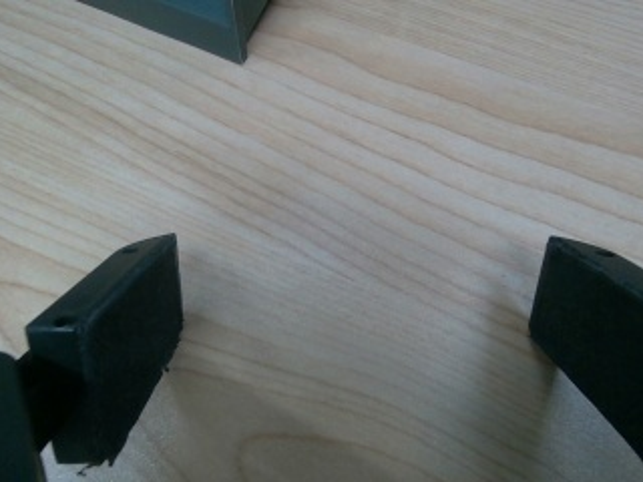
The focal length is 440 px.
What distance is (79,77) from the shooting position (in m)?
0.14

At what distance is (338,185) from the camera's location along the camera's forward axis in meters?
0.12

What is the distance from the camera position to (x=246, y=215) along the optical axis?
0.12 metres

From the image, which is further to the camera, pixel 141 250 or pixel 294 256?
pixel 294 256

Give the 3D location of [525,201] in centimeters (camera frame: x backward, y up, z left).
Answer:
(-11.8, 1.1, -5.5)

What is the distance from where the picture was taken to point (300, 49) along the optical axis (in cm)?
14.5

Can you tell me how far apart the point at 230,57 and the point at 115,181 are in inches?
2.18

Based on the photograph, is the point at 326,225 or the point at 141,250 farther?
the point at 326,225

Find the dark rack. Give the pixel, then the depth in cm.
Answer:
(187, 25), 13.8 cm

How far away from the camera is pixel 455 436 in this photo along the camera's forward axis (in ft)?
0.30

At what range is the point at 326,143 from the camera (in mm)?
127

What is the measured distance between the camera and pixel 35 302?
0.10 metres

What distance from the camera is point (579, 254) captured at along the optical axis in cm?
7.9

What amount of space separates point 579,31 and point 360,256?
116 mm

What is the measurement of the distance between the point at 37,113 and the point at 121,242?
0.185 feet

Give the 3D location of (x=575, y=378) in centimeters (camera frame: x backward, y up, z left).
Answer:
(-7.9, -2.5, -4.6)

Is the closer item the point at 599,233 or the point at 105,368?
the point at 105,368

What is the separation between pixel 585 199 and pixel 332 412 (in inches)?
3.46
